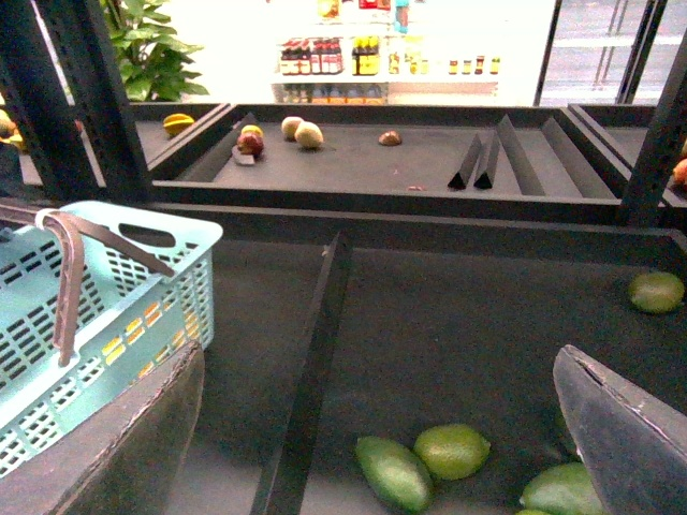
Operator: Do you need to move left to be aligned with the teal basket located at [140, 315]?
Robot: Yes
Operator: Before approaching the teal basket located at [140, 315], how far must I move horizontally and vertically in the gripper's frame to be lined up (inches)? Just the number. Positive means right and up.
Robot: [-9, -8]
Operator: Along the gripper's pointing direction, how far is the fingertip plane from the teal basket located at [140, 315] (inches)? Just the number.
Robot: 12
